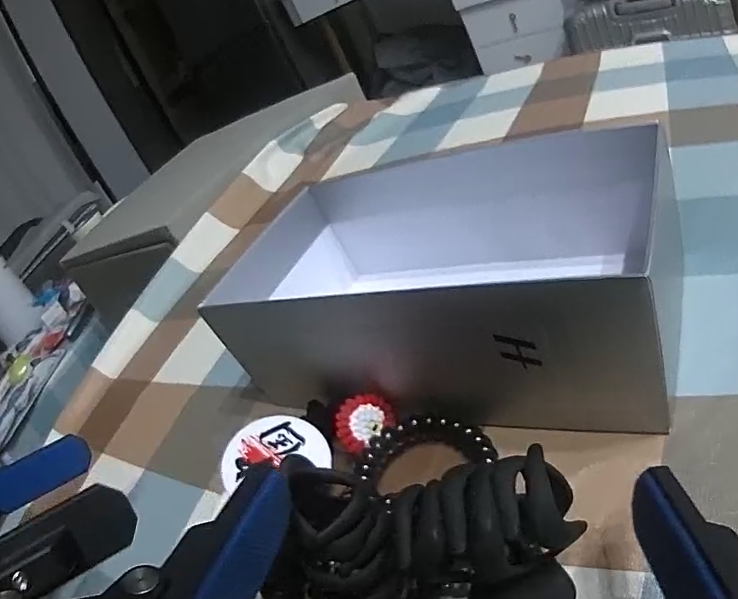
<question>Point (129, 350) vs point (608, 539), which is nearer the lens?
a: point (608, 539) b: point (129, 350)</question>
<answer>a</answer>
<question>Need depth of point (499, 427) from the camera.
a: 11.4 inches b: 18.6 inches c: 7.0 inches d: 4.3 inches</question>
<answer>c</answer>
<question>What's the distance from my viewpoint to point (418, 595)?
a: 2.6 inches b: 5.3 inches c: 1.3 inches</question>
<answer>b</answer>
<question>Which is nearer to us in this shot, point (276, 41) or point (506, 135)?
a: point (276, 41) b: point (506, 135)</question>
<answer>b</answer>
